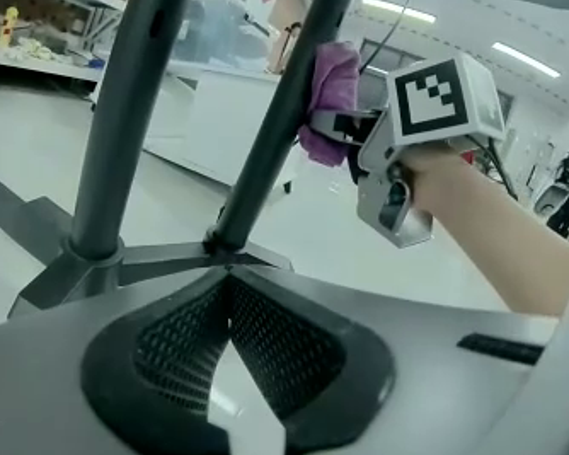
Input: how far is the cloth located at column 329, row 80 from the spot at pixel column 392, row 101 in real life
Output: approximately 0.109 meters
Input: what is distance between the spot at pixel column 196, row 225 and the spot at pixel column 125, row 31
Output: approximately 0.535 meters
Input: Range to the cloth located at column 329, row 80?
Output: approximately 0.272 meters
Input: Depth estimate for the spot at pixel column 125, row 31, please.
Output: approximately 0.126 meters
